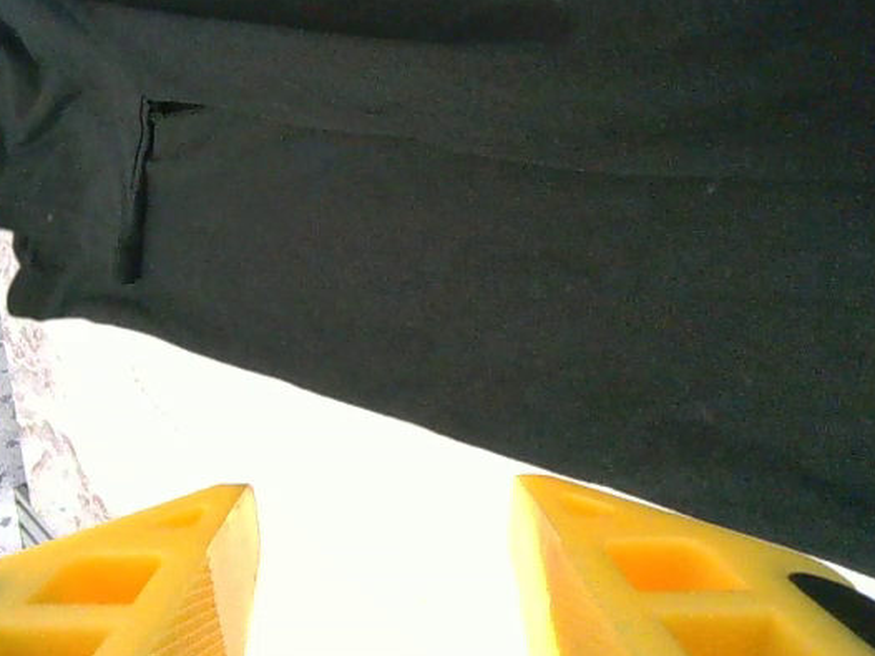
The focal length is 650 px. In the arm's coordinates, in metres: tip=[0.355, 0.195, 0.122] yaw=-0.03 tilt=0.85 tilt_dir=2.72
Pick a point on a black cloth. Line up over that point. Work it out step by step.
Black cloth: at (512, 158)
Spot straight below the gripper: (680, 355)
Gap right in the picture: about -0.050 m
Gap up in the picture: about 0.051 m
Picture right, in the arm's axes = (cos(yaw), sin(yaw)) = (cos(-0.03), sin(-0.03)) = (1.000, -0.030)
Picture up, in the arm's axes = (-sin(yaw), cos(yaw)) = (0.030, 1.000)
Move = gap right * picture right + gap up * picture up = -0.050 * (1.000, -0.030) + 0.051 * (0.030, 1.000) = (-0.048, 0.052) m
New position = tip + move = (0.355, 0.195) + (-0.048, 0.052) = (0.307, 0.247) m
Length of the move = sqrt((-0.048)^2 + 0.052^2) = 0.071 m
Lined up to begin with (within 0.02 m)? 0.071 >= 0.02, so no
